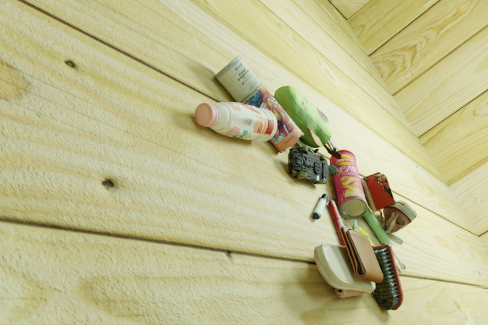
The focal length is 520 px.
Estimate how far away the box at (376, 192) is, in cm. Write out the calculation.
Edge pixels: (371, 174), (383, 208)
Real size across the view ≈ 9.7 cm
Size in the image = √((383 − 371)² + (208 − 174)²) = 36 px
Depth = focal length × real size / size in the image = 520 × 9.7 / 36 = 140.1 cm
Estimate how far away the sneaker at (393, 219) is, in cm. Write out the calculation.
Edge pixels: (376, 215), (402, 242)
Real size across the view ≈ 10.5 cm
Size in the image = √((402 − 376)² + (242 − 215)²) = 37 px
Depth = focal length × real size / size in the image = 520 × 10.5 / 37 = 147.6 cm
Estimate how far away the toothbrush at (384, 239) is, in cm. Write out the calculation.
Edge pixels: (366, 211), (404, 269)
Real size across the view ≈ 18.5 cm
Size in the image = √((404 − 366)² + (269 − 211)²) = 69 px
Depth = focal length × real size / size in the image = 520 × 18.5 / 69 = 139.4 cm
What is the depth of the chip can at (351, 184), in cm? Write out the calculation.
Edge pixels: (339, 150), (357, 219)
Real size across the view ≈ 17.9 cm
Size in the image = √((357 − 339)² + (219 − 150)²) = 71 px
Depth = focal length × real size / size in the image = 520 × 17.9 / 71 = 131.1 cm
